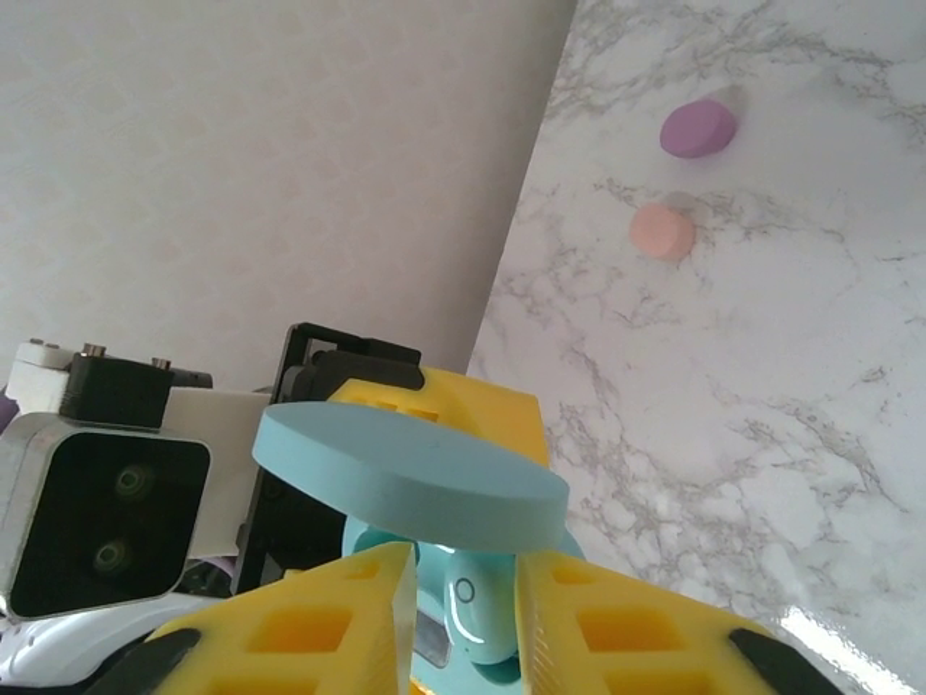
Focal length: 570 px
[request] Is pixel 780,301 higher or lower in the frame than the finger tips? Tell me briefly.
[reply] Pixel 780,301 is higher in the frame.
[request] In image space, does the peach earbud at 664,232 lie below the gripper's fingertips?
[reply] No.
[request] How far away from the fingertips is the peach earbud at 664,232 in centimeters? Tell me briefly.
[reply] Estimated at 42.9 centimetres.
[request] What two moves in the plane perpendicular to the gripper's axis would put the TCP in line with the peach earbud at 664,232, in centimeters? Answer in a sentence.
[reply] The gripper should go 16.1 centimetres right and 4.3 centimetres down.
